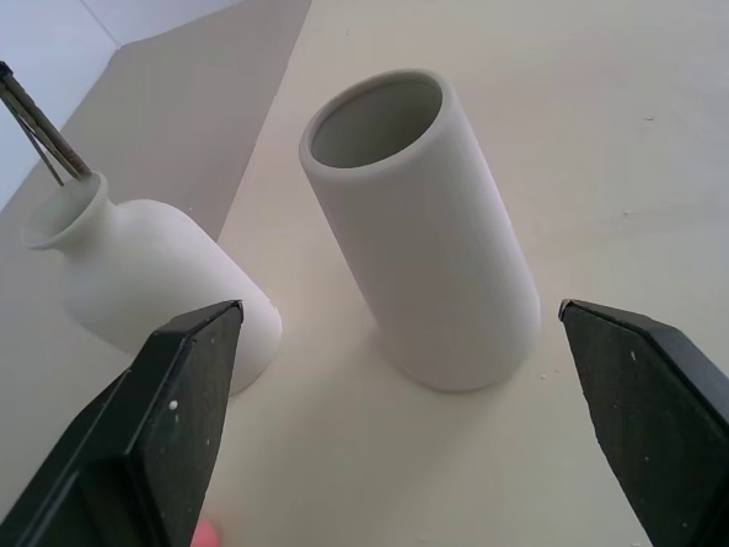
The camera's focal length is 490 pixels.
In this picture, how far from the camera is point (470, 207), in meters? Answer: Its depth is about 0.165m.
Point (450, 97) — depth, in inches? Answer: Approximately 6.0in.
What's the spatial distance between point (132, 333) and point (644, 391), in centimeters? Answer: Straight line: 21.4cm.
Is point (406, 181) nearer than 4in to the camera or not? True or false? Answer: False.
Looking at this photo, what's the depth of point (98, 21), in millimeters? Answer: Around 815mm.
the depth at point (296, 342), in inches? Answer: 11.3in.
